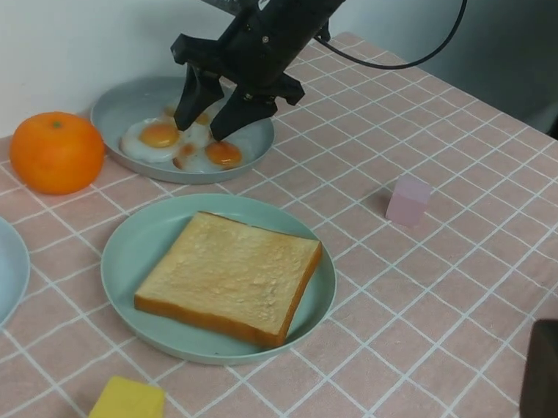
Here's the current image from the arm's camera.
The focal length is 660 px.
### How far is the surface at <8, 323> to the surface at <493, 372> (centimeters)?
about 38.9 centimeters

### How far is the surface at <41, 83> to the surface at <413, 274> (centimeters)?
about 41.1 centimeters

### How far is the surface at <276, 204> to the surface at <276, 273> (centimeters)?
about 13.2 centimeters

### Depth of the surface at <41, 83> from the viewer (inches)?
about 26.4 inches

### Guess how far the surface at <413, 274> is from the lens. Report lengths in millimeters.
about 632 millimeters

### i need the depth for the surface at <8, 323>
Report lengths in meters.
about 0.509 meters

